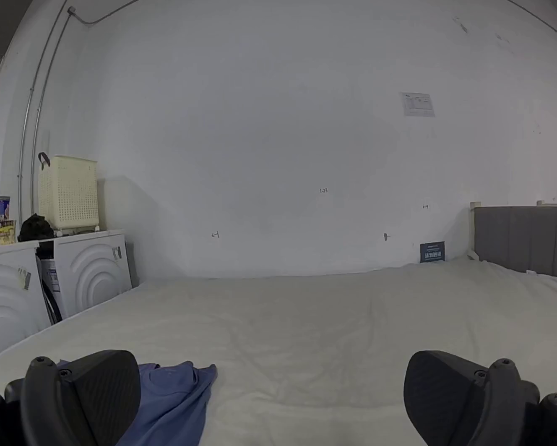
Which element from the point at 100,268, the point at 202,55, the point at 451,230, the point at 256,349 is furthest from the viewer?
the point at 202,55

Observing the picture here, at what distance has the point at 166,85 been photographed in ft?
4.55

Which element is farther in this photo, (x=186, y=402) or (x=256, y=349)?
(x=256, y=349)

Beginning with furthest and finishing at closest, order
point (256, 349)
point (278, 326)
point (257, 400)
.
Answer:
point (278, 326) → point (256, 349) → point (257, 400)

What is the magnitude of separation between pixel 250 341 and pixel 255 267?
0.77 meters

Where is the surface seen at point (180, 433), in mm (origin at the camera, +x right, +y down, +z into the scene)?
(-154, 334, 259)

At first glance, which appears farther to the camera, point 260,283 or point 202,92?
point 202,92

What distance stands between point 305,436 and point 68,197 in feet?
5.28

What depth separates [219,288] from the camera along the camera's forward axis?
1.08m

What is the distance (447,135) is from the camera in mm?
1195

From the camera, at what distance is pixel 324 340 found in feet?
1.84

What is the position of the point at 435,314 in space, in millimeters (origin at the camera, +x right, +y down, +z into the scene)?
(482, 270, 594)

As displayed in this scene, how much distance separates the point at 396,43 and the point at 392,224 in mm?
1225

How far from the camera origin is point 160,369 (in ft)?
1.31

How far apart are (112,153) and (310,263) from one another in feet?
5.24

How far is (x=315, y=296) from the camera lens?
90.5 cm

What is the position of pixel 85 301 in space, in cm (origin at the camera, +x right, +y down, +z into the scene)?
(-97.0, 38.7, 90.0)

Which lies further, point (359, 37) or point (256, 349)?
point (359, 37)

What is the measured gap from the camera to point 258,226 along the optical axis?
4.401 ft

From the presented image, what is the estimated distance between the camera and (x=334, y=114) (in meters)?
1.27

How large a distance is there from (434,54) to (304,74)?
97.3 cm

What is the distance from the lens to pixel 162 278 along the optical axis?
1416 mm

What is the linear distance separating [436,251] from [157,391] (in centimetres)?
148.5
